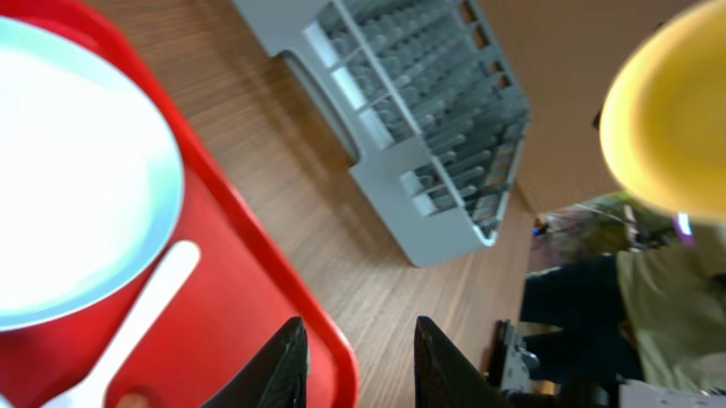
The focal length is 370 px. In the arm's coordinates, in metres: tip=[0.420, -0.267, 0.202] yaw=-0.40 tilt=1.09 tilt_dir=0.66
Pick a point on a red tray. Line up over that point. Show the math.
Red tray: at (243, 294)
Spot straight below the gripper: (137, 355)
Gap right in the image: about 0.068 m
Gap up in the image: about 0.050 m
Image right, in the arm's axes = (cos(yaw), sin(yaw)) = (cos(-0.40), sin(-0.40)) = (0.921, -0.389)
Image up, in the arm's axes = (-sin(yaw), cos(yaw)) = (0.389, 0.921)
Move = gap right * image right + gap up * image up = 0.068 * (0.921, -0.389) + 0.050 * (0.389, 0.921) = (0.082, 0.020) m
Goal = tip + move = (0.420, -0.267) + (0.082, 0.020) = (0.502, -0.247) m
Length of the move = sqrt(0.082^2 + 0.020^2) = 0.084 m
Already lined up (within 0.02 m)? 0.084 >= 0.02, so no
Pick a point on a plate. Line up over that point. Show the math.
Plate: at (92, 170)
Spot straight below the gripper: (137, 355)
Gap right in the image: about -0.056 m
Gap up in the image: about 0.114 m
Image right, in the arm's axes = (cos(yaw), sin(yaw)) = (cos(-0.40), sin(-0.40)) = (0.921, -0.389)
Image up, in the arm's axes = (-sin(yaw), cos(yaw)) = (0.389, 0.921)
Move = gap right * image right + gap up * image up = -0.056 * (0.921, -0.389) + 0.114 * (0.389, 0.921) = (-0.007, 0.127) m
Goal = tip + move = (0.420, -0.267) + (-0.007, 0.127) = (0.413, -0.140) m
Length of the move = sqrt((-0.007)^2 + 0.127^2) = 0.127 m
Already lined up (within 0.02 m)? 0.127 >= 0.02, so no
